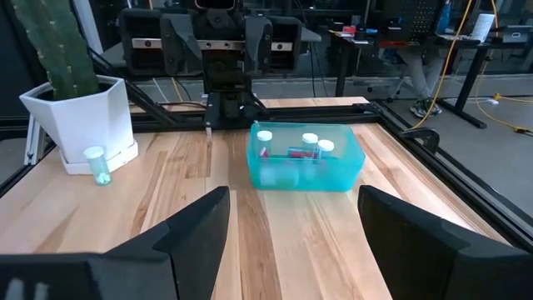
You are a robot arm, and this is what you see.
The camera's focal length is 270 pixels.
[INFO] the cap located at (263, 134) distance (gripper tips): 37 cm.
[INFO] the bottle located at (93, 153) L-R distance from jaws: 28 cm left.
[INFO] fingertips to the teal bin located at (286, 170): 31 cm.
